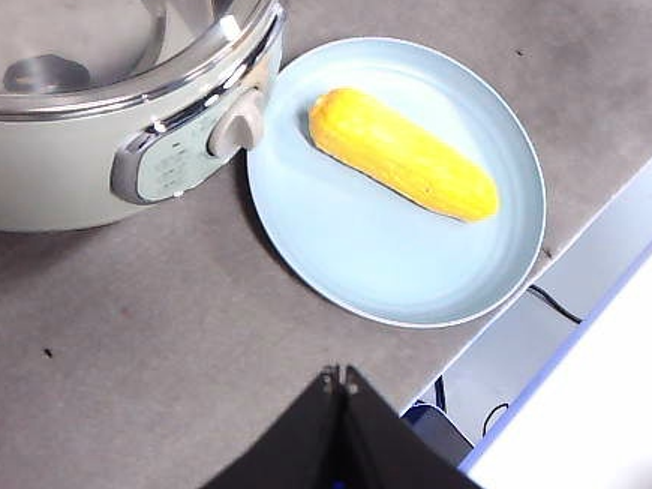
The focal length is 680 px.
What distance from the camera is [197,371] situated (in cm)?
37.4

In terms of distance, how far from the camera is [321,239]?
16.23 inches

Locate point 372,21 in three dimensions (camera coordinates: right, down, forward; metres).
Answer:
(0.033, -0.159, 0.489)

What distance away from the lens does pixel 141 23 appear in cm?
40.4

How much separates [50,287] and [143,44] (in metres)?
0.150

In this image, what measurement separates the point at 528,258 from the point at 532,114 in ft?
0.430

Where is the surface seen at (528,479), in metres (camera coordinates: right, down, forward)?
(0.121, 0.140, 0.404)

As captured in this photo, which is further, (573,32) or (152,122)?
(573,32)

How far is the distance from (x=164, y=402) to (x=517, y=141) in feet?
0.923

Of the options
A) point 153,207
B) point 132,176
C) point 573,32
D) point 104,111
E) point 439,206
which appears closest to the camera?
point 104,111

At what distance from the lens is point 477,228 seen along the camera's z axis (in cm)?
44.0

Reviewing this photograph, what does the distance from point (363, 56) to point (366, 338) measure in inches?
7.47

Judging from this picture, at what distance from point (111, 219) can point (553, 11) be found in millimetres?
387

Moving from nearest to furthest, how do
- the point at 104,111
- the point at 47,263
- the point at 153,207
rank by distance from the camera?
1. the point at 104,111
2. the point at 47,263
3. the point at 153,207

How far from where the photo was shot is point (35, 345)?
0.358 meters

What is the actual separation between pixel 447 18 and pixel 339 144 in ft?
0.535

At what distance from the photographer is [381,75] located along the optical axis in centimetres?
46.2

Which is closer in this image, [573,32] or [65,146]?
[65,146]

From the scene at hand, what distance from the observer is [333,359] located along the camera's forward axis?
396 mm

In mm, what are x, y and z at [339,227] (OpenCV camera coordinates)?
(8, -11, 419)

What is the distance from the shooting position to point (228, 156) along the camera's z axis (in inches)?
13.77

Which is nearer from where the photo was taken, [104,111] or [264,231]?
[104,111]

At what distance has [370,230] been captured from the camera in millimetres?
424
